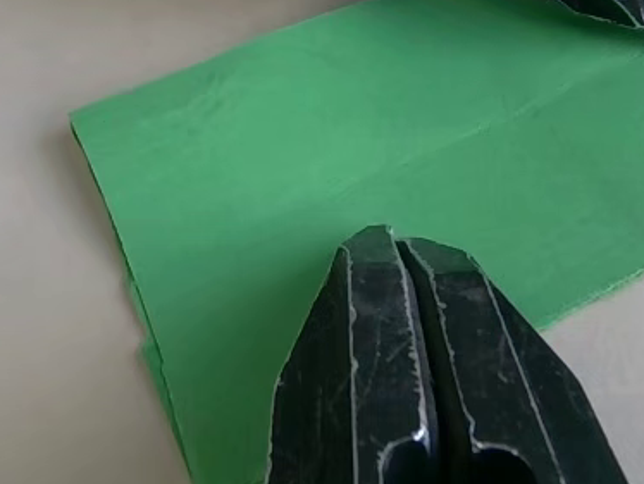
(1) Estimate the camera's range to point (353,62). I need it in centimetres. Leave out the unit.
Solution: 12.6
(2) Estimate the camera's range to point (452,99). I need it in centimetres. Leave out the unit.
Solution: 12.0
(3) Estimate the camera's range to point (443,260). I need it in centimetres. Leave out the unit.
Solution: 8.3
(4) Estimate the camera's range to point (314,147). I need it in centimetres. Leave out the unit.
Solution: 11.9
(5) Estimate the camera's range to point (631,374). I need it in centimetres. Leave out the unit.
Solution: 9.6
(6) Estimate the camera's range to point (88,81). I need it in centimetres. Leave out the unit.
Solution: 13.7
